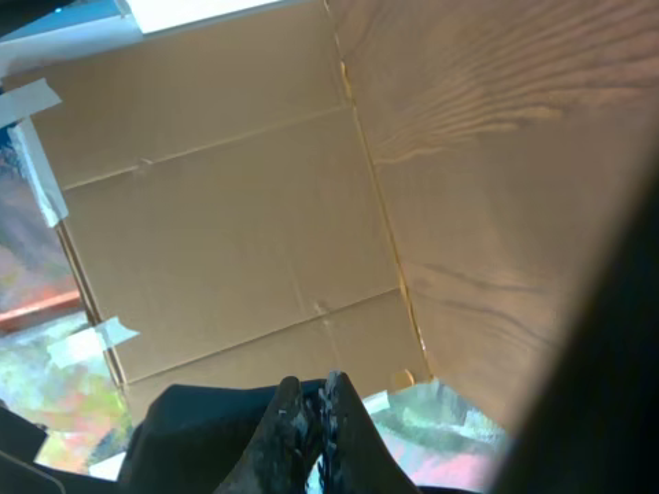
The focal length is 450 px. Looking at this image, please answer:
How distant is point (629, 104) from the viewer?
1.104ft

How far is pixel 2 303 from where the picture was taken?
2.540 feet

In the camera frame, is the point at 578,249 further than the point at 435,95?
No

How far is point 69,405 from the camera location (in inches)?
32.19

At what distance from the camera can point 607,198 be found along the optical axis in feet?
1.25

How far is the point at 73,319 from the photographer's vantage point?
803 millimetres

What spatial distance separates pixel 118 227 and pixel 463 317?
0.62 metres

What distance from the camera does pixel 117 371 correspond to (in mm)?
824

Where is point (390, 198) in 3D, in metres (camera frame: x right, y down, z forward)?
(0.115, -0.093, 0.859)

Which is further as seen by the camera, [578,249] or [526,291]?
[526,291]

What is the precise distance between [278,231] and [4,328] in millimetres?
535

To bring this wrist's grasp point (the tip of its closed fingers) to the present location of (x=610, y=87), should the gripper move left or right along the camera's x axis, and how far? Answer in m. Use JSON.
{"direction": "right", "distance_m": 0.217}

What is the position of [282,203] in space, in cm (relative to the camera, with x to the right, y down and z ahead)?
(-9.3, -8.4, 86.2)

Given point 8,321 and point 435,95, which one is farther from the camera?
point 8,321

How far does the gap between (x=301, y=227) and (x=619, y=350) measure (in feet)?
1.87

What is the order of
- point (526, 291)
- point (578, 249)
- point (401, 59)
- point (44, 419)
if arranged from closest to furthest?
point (578, 249)
point (526, 291)
point (401, 59)
point (44, 419)

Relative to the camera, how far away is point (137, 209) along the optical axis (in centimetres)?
80.3

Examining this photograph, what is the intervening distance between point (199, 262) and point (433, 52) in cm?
54.2

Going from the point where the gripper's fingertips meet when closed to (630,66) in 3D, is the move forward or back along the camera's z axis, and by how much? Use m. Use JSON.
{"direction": "forward", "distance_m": 0.231}

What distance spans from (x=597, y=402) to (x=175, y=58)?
2.691 feet

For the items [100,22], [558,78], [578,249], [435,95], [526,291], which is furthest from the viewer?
[100,22]

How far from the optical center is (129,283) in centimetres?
81.3

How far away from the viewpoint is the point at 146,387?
839 millimetres

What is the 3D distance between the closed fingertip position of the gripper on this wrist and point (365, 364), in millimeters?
871

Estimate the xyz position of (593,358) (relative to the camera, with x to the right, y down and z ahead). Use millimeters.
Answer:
(266, 113, 463)

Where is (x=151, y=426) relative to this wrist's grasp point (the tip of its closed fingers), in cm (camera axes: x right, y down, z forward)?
(-6.2, 3.4, 7.0)

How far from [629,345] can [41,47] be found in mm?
943
